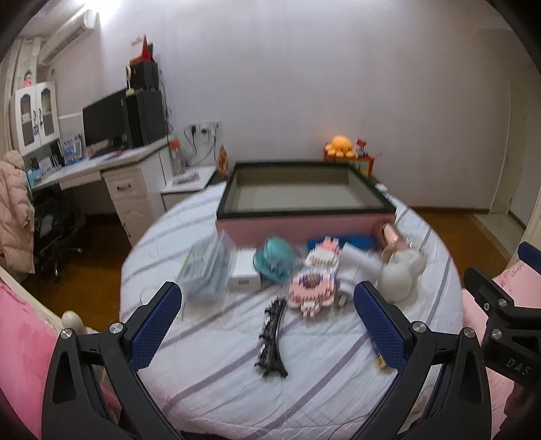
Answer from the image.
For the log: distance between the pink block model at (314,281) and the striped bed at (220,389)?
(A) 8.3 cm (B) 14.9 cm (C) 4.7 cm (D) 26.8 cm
B
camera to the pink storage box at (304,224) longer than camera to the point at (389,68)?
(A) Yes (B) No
B
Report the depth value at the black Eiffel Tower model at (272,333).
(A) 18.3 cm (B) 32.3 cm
A
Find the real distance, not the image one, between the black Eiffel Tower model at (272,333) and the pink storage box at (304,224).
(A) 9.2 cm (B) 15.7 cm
B
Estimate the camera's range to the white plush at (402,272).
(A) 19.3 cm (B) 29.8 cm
A
